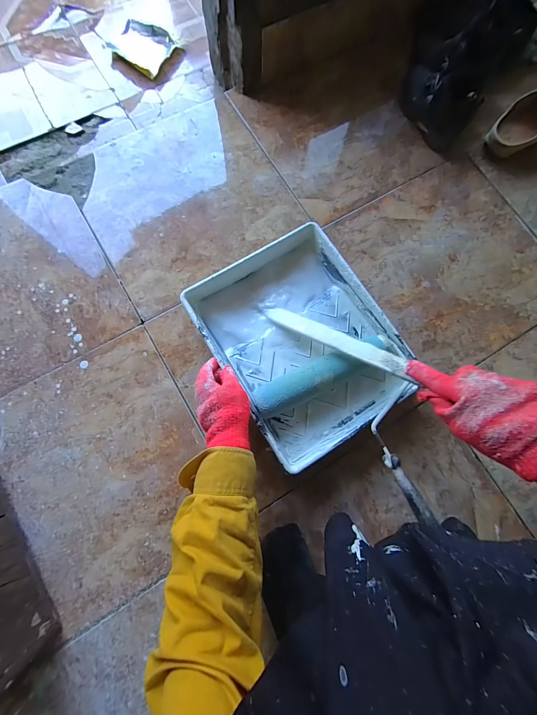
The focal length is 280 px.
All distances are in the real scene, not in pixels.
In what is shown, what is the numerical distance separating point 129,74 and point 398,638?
1093 millimetres

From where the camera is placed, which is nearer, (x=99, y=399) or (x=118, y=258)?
(x=99, y=399)

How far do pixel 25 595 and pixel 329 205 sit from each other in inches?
33.54

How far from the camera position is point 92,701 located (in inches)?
16.44

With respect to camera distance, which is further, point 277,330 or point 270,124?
point 270,124

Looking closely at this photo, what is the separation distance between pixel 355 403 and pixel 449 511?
0.253 meters

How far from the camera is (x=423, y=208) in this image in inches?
24.19

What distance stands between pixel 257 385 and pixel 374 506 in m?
0.295

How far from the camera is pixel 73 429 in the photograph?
495mm

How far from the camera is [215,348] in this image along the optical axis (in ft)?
1.544

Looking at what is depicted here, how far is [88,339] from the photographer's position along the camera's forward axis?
529 mm

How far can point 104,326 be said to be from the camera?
53.5 cm

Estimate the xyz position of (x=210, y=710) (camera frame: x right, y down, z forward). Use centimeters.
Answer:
(-4.6, 27.6, 22.0)

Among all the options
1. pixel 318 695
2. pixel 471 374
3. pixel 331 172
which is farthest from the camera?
pixel 331 172

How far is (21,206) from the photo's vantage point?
1.871ft

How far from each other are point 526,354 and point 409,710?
25.05 inches

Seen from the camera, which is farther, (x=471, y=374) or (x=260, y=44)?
(x=260, y=44)

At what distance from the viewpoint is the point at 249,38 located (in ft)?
1.843

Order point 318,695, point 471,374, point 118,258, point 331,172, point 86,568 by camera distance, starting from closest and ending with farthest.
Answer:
1. point 318,695
2. point 471,374
3. point 86,568
4. point 118,258
5. point 331,172

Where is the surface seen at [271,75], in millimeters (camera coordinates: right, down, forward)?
(6, -627, 628)

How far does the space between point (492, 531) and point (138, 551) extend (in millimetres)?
604

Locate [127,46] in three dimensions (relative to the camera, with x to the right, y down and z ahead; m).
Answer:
(-0.352, -0.778, 0.705)

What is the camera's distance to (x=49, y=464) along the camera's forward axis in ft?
1.586
